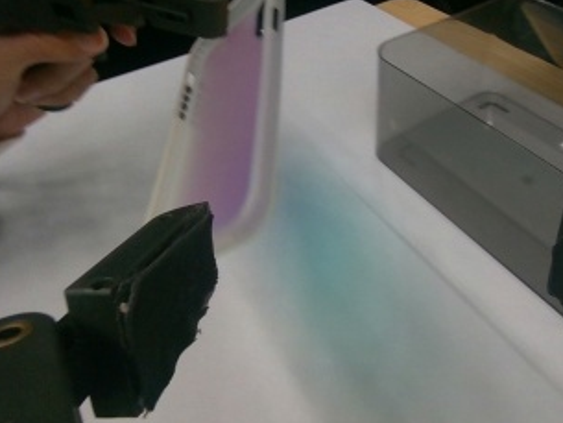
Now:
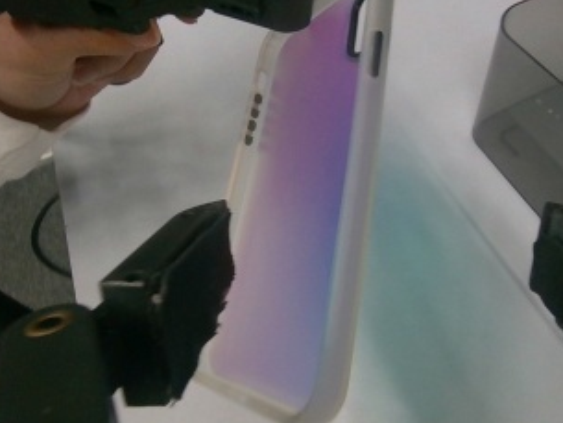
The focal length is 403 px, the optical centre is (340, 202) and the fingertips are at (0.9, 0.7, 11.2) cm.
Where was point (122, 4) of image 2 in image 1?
[79, 5]
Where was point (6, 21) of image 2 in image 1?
out of view
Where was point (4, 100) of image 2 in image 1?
out of view
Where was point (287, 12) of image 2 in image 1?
[209, 18]
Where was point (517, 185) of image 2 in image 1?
[419, 189]
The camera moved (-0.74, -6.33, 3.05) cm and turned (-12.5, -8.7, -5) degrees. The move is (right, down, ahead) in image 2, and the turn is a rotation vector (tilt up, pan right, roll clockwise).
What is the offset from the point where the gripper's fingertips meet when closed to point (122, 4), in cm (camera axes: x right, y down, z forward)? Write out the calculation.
In image 1: (79, 5)
Lens distortion: small
Corrected for the turn = (79, 5) rotated by (12.5, 8.7, 5) degrees = (151, -117)
Shift in y = -117 − 4 = -121 px
Pixels from centre = -117 − 202 = -319 px
Depth = (focal length × move down − pixels from centre × move ahead) ÷ shift = (403 × (-6.33) − (-319) × 3.05) ÷ (-121) = (-2550.99 − (-972.95)) ÷ (-121) = -1578.04 ÷ (-121) = 13.0 cm
Right of the camera = (x − centre x) × depth ÷ focal length = (122 − 340) × 13.0 ÷ 403 = -7.0 cm
Down from the camera = (y − centre y) × depth ÷ focal length = (4 − 202) × 13.0 ÷ 403 = -6.4 cm
From the fingertips = (right, down, depth) − fingertips = (-7.0, -6.4, 13.0) − (0.9, 0.7, 11.2) = (-7.9, -7.1, 1.8) cm
Would closing now pinch that exact spot? no
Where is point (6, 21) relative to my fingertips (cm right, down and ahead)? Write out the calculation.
In image 1: out of view, so can't triangulate
Estimated depth ≈ 15.7 cm
Right of the camera ≈ -13.2 cm
Down from the camera ≈ -7.1 cm
From the fingertips = (right, down, depth) − fingertips = (-13.2, -7.1, 15.7) − (0.9, 0.7, 11.2) = (-14.1, -7.8, 4.5) cm
Would closing now pinch that exact spot? no
